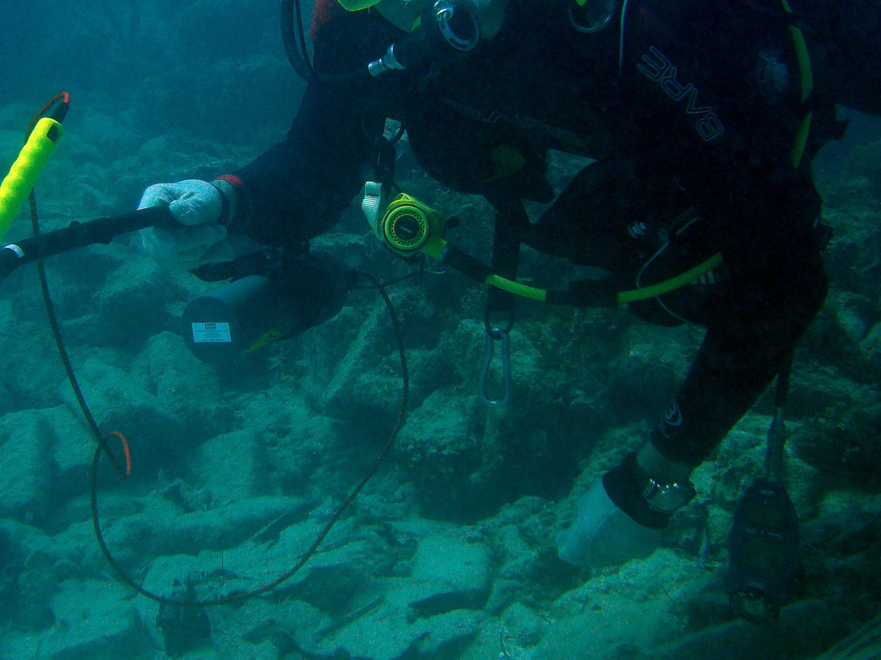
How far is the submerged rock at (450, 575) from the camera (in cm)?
165.0
